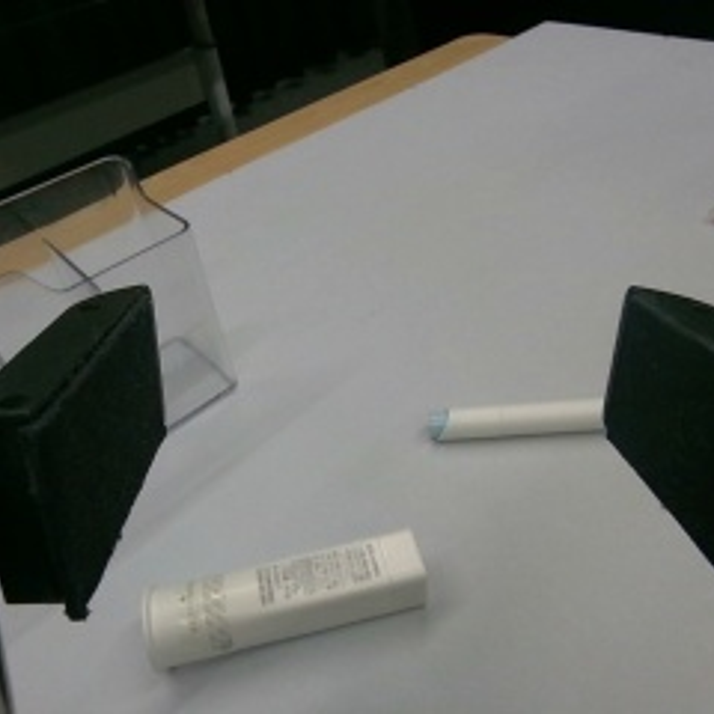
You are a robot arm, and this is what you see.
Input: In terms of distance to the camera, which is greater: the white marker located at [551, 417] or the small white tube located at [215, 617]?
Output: The white marker is deeper.
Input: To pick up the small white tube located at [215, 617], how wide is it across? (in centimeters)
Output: 2.2cm
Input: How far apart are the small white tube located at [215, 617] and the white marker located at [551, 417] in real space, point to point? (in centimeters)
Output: About 14.5cm, straight-line.
